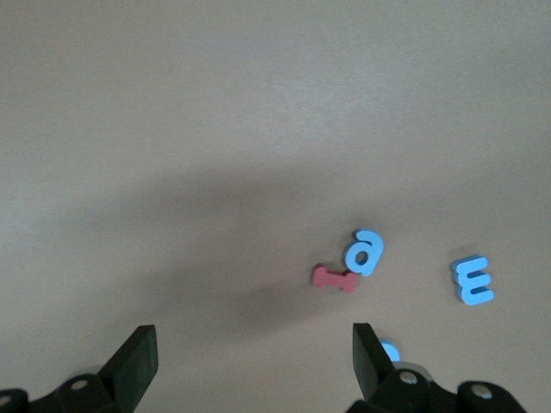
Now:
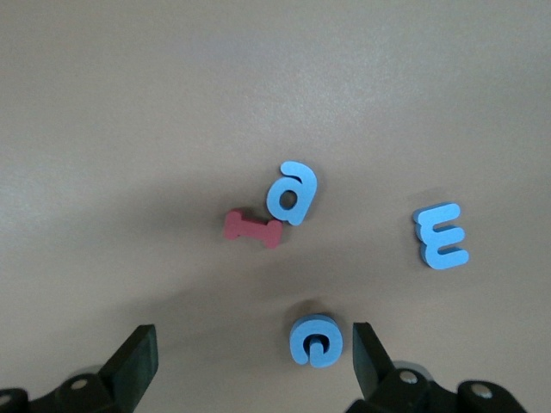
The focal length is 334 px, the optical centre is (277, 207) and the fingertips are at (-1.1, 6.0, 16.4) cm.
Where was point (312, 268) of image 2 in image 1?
[377, 305]
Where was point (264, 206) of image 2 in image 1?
[343, 262]
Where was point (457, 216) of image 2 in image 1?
[485, 266]
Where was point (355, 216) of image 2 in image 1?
[409, 266]
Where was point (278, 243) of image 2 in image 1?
[352, 289]
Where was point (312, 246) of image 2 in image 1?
[376, 289]
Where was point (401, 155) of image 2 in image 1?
[444, 219]
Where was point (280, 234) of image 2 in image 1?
[354, 282]
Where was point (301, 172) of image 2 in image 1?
[372, 238]
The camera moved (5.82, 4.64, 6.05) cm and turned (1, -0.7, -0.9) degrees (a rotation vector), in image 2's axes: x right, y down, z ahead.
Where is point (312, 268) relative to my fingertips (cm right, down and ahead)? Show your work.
Same point in image 1: (377, 305)
Lens distortion: small
Corrected for the turn = (377, 305) rotated by (-1, 0.7, 0.9) degrees = (380, 313)
Shift in x = 380 − 312 = 68 px
Pixels from centre = 380 − 277 = 103 px
Depth = (focal length × move right − pixels from centre × move ahead) ÷ shift = (334 × 5.82 − 103 × 6.05) ÷ 68 = (1943.88 − 623.15) ÷ 68 = 1320.73 ÷ 68 = 19.4 cm
Right of the camera = (x − centre x) × depth ÷ focal length = (312 − 277) × 19.4 ÷ 334 = 2.0 cm
Down from the camera = (y − centre y) × depth ÷ focal length = (268 − 207) × 19.4 ÷ 334 = 3.5 cm
Offset = (right, down, depth) − fingertips = (2.0, 3.5, 19.4) − (-1.1, 6.0, 16.4) = (3.1, -2.5, 3.0) cm
Between the fingers? no
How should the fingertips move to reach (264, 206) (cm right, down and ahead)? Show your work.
Same point in image 1: (343, 262)
Lens distortion: small
Corrected for the turn = (343, 262) rotated by (-1, 0.7, 0.9) degrees = (347, 269)
Shift in x = 347 − 264 = 83 px
Pixels from centre = 347 − 277 = 70 px
Depth = (focal length × move right − pixels from centre × move ahead) ÷ shift = (334 × 5.82 − 70 × 6.05) ÷ 83 = (1943.88 − 423.5) ÷ 83 = 1520.38 ÷ 83 = 18.3 cm
Right of the camera = (x − centre x) × depth ÷ focal length = (264 − 277) × 18.3 ÷ 334 = -0.7 cm
Down from the camera = (y − centre y) × depth ÷ focal length = (206 − 207) × 18.3 ÷ 334 = -0.1 cm
Offset = (right, down, depth) − fingertips = (-0.7, -0.1, 18.3) − (-1.1, 6.0, 16.4) = (0.4, -6.1, 1.9) cm
Between the fingers? no
